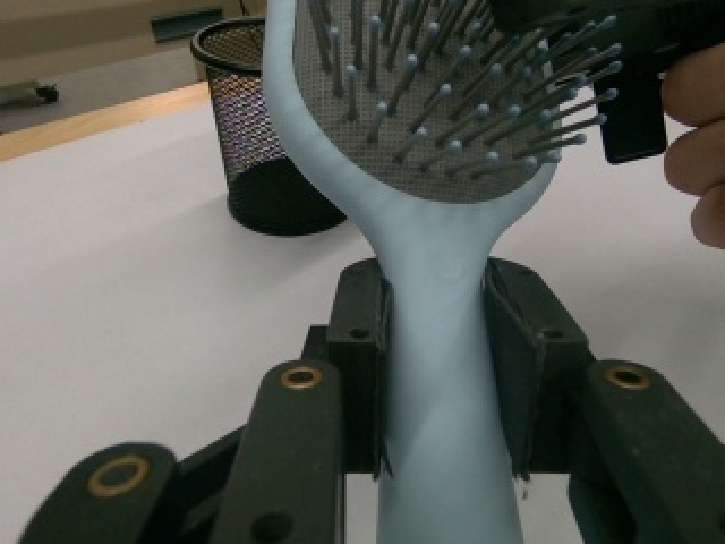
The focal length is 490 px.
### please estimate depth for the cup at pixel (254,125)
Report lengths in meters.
0.249 meters or so.

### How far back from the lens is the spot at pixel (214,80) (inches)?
I'd estimate 9.7 inches.

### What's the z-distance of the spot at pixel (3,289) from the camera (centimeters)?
Somewhere near 25.2 centimeters.

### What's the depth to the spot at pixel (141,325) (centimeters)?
Its depth is about 23.5 centimeters.

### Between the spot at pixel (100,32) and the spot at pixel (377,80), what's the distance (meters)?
Estimated: 1.461 meters.

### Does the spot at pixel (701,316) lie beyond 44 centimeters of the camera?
no

